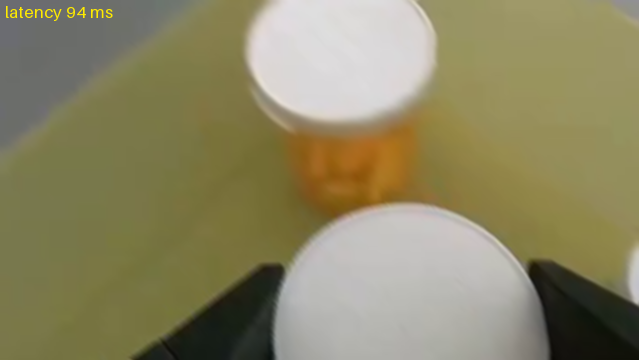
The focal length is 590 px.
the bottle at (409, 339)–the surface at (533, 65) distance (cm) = 14.9
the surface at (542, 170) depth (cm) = 19.1
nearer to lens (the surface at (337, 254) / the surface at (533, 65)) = surface at (337, 254)
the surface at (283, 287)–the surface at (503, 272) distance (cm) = 3.8
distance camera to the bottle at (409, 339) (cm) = 9.3
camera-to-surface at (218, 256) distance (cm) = 19.1
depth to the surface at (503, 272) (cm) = 9.8
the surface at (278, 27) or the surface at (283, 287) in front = surface at (283, 287)
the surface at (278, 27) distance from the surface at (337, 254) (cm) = 6.9
